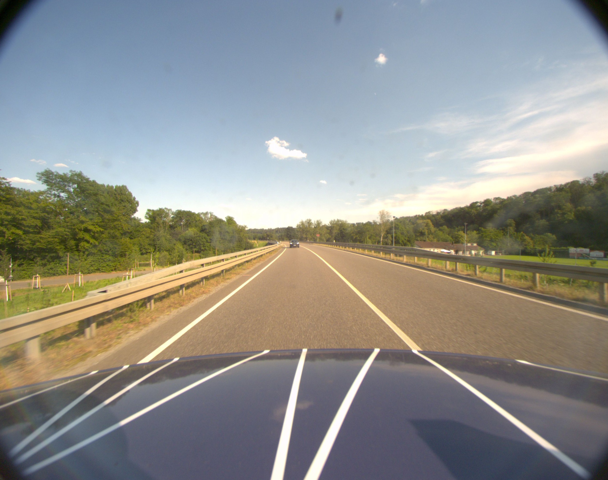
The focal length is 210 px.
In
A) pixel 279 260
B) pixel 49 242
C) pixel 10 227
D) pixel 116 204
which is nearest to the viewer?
pixel 279 260

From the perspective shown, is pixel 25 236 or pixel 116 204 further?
pixel 116 204

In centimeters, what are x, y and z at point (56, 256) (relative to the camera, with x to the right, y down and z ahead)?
(-4217, 235, 3626)

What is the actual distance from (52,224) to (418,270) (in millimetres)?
55658

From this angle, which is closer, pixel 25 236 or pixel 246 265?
pixel 246 265

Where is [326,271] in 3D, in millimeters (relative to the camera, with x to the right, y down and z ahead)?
(1057, 1416, 10566)

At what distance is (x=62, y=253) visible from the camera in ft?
118

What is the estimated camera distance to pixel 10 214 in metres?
31.3

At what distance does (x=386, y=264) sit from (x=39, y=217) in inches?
2075

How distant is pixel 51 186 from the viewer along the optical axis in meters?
38.9

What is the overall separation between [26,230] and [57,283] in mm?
9424

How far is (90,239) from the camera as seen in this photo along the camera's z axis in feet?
128

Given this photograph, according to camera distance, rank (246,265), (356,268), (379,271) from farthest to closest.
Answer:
(246,265) > (356,268) > (379,271)

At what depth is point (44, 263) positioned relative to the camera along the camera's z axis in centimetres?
3589

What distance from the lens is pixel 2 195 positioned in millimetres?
32002

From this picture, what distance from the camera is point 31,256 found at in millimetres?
34466

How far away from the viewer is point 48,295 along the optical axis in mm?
22183

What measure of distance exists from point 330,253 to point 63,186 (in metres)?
51.5

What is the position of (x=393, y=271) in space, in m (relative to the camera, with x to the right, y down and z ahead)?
(4.00, 1.34, 9.71)

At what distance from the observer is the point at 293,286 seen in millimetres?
7705

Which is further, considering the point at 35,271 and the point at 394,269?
the point at 35,271

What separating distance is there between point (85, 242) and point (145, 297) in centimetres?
4999

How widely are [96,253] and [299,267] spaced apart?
49097mm
